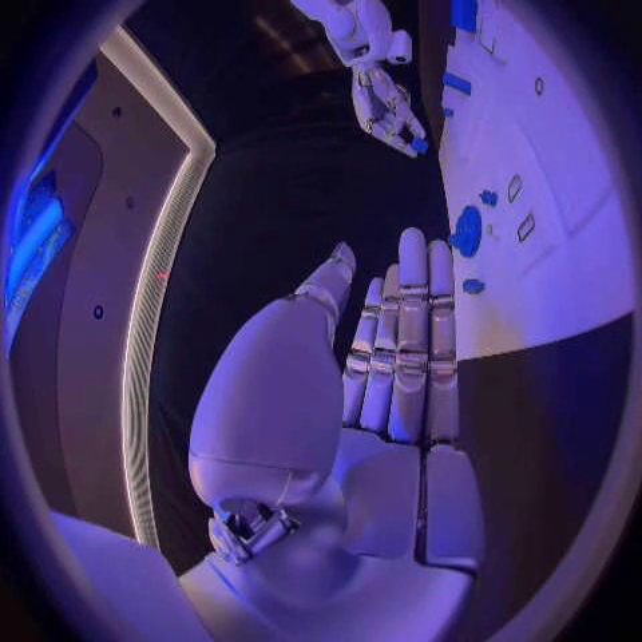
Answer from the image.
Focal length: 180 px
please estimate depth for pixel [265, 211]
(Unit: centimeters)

I'd estimate 77.4 cm.

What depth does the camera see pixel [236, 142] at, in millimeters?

About 1014 mm.

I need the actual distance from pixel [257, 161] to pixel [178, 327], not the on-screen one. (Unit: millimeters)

That's roughly 901 mm.

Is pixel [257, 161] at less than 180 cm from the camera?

yes

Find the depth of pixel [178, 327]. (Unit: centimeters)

Looks like 85.3 cm.

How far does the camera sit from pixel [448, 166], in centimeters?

I'd say 24.7 cm.

